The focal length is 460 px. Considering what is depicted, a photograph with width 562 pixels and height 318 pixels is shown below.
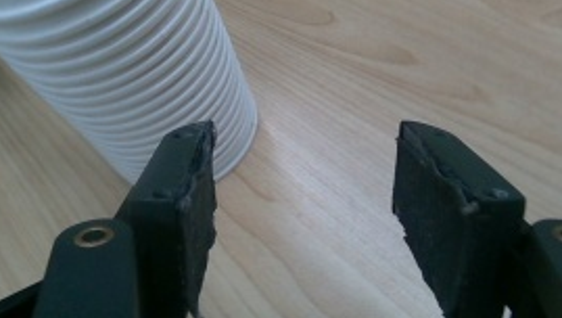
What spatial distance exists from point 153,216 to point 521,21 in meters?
0.207

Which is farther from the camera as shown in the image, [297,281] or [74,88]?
[297,281]

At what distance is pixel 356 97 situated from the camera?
21.0cm

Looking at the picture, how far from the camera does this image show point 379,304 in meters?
0.165

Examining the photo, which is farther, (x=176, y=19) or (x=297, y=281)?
(x=297, y=281)

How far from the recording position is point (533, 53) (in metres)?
0.202

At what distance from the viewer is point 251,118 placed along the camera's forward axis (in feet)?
0.663

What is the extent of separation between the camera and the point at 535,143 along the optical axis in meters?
0.181

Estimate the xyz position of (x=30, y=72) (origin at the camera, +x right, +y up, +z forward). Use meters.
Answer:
(-0.074, 0.026, 0.131)

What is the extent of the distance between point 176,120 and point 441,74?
4.83 inches

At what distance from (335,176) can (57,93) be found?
0.364ft

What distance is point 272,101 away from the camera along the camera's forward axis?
0.219 m

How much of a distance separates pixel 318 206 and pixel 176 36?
8.9 cm

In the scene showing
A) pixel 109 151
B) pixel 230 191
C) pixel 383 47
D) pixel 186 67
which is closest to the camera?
pixel 186 67

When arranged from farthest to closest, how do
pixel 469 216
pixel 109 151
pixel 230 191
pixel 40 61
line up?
pixel 230 191 → pixel 109 151 → pixel 40 61 → pixel 469 216

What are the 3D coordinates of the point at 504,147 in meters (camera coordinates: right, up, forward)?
(0.089, 0.005, 0.184)

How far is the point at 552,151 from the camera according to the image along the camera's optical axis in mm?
179

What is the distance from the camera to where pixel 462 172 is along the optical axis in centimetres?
7.9

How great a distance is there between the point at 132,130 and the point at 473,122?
0.449ft

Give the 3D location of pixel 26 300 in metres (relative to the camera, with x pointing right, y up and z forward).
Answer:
(-0.037, -0.021, 0.067)

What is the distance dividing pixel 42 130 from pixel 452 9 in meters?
0.224

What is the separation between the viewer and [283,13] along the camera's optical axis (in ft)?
0.815

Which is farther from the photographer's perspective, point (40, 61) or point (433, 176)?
point (40, 61)
